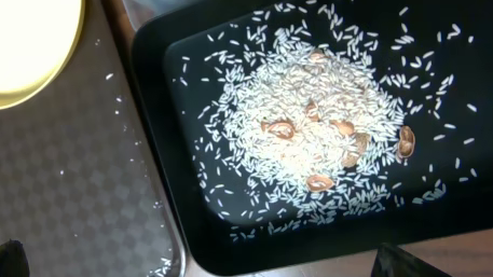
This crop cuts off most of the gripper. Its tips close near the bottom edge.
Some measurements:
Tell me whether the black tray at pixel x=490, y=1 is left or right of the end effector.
right
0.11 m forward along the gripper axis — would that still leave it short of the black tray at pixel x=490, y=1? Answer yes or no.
yes
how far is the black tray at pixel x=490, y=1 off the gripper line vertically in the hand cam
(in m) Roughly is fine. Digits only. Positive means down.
-0.06
